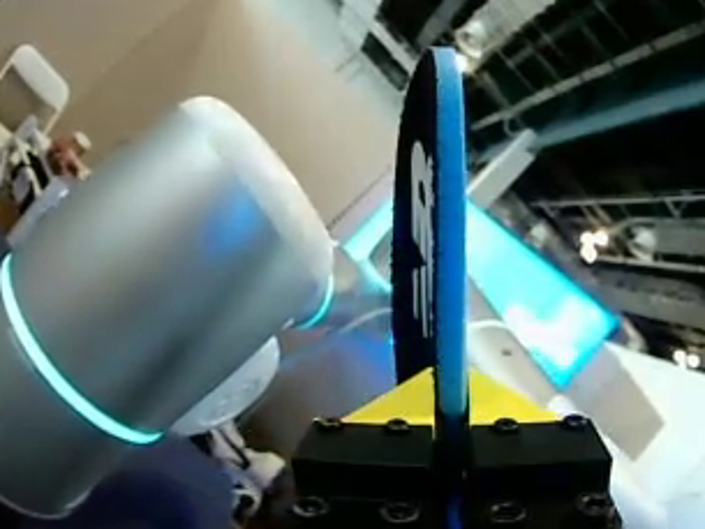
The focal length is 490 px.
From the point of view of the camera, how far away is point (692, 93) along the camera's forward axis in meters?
5.041

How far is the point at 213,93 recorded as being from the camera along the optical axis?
2.306 m

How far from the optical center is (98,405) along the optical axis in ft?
0.511

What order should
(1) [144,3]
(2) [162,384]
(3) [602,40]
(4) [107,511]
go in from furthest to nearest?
(3) [602,40], (1) [144,3], (4) [107,511], (2) [162,384]

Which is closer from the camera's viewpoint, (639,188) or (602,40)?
(602,40)

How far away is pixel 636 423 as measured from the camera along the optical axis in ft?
7.969

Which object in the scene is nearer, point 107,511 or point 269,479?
point 107,511

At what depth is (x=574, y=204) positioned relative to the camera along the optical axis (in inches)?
353.86

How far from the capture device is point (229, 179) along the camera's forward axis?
6.59 inches

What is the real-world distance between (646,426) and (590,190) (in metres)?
7.121

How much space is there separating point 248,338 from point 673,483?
298.4 centimetres

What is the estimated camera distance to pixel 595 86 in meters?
6.831

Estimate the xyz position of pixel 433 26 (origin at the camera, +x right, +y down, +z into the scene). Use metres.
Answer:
(1.469, -4.646, 8.682)

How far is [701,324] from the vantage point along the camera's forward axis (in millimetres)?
7452

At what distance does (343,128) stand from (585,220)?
8.180 meters

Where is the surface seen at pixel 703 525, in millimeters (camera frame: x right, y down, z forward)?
(364, 322, 391)

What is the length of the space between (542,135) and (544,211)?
7.196 ft

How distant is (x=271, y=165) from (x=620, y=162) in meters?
8.714

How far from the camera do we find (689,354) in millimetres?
8053

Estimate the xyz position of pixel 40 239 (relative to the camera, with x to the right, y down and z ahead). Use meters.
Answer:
(-0.118, -0.004, 0.157)

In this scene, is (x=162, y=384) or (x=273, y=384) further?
(x=273, y=384)

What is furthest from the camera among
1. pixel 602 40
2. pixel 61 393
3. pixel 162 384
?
pixel 602 40

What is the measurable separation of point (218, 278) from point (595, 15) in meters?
7.616
